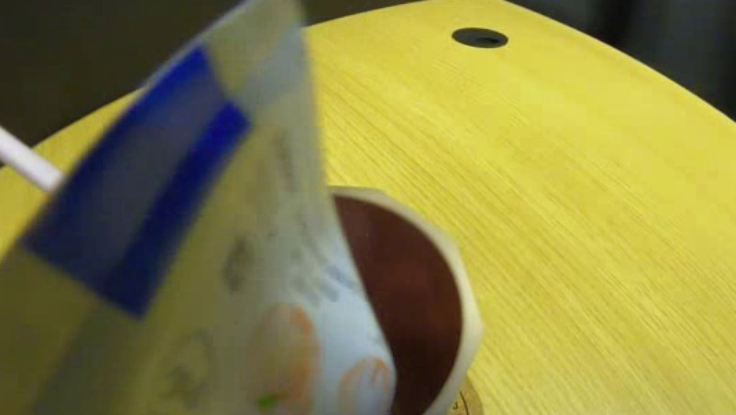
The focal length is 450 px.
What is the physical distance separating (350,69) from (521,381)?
0.259 meters

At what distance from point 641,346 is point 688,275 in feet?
0.193

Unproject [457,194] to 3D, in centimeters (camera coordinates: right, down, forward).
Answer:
(4.5, -0.8, 21.8)

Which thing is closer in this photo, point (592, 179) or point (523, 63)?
point (592, 179)

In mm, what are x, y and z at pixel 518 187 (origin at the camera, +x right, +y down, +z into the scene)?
(78, -14, 220)

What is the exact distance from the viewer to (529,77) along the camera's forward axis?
0.984ft

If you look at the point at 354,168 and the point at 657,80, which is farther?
the point at 657,80

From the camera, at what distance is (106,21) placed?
0.940 ft

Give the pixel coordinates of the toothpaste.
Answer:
[175,305]

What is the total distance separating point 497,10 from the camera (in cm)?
40.1

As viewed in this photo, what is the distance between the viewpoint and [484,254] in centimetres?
19.1

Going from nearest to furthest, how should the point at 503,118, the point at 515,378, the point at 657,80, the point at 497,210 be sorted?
1. the point at 515,378
2. the point at 497,210
3. the point at 503,118
4. the point at 657,80

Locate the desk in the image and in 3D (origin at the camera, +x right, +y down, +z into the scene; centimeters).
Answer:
(670, 318), at (14.1, 4.9, 16.3)

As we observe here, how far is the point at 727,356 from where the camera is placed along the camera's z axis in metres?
0.146

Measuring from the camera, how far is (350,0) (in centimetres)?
40.7

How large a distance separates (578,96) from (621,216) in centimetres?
12.5

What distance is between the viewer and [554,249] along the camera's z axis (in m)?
0.192

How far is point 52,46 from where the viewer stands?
27.0 cm

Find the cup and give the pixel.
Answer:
(407, 346)

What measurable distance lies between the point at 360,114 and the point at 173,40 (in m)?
0.212
